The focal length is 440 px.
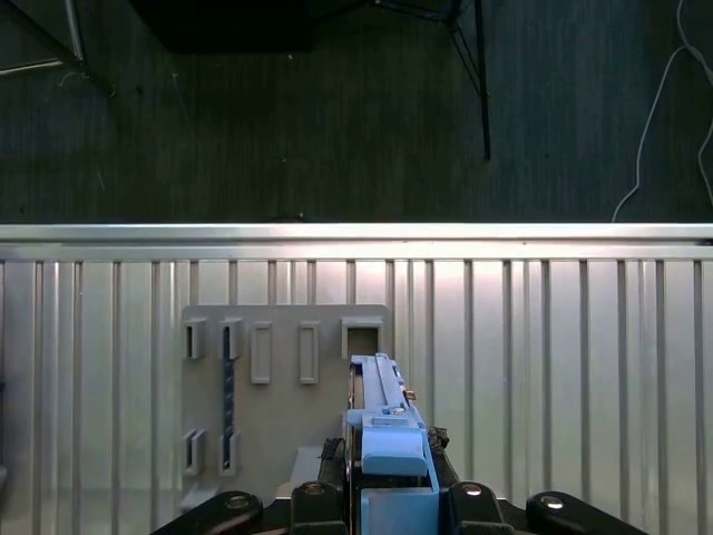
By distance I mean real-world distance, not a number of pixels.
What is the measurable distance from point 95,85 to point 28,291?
3.313ft

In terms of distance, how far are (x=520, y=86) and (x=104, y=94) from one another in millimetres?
1209

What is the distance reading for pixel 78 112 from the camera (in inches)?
49.91

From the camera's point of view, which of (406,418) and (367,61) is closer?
(406,418)

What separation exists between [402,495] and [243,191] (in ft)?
4.050

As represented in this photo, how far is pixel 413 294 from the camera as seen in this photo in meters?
0.447

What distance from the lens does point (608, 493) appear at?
444 millimetres

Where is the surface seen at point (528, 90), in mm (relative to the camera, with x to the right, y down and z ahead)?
(501, -530, 1276)

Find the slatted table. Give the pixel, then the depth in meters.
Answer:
(557,357), 0.447 meters

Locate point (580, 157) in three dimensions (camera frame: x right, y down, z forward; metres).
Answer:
(0.653, -0.335, 1.274)

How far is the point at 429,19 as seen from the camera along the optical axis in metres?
1.249

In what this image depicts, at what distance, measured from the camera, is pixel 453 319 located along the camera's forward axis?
0.447 metres

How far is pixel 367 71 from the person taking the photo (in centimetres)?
127.3

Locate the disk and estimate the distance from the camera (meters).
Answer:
(379, 390), 0.189 meters

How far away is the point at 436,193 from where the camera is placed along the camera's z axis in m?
1.266

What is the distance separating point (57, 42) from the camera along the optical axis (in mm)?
1039

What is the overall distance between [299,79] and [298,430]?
1.108 metres

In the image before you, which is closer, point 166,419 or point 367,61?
point 166,419

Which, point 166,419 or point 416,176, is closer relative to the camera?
point 166,419

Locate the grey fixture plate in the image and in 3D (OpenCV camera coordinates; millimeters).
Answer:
[280, 407], at (-75, 132, 433)
